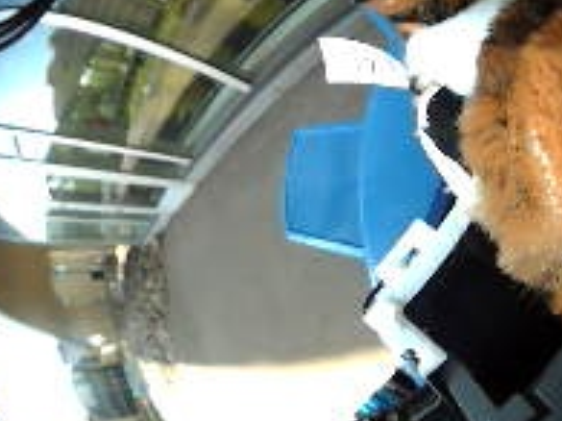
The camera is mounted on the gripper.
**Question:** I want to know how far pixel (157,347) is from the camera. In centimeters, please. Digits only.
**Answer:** 394.6

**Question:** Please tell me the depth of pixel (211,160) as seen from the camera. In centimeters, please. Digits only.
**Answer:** 218.5

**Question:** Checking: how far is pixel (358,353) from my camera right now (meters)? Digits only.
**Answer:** 1.122

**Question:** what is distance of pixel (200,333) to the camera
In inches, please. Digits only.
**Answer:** 105.3

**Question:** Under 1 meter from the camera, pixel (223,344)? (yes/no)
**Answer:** no

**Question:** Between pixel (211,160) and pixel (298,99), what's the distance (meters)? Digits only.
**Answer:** 1.117

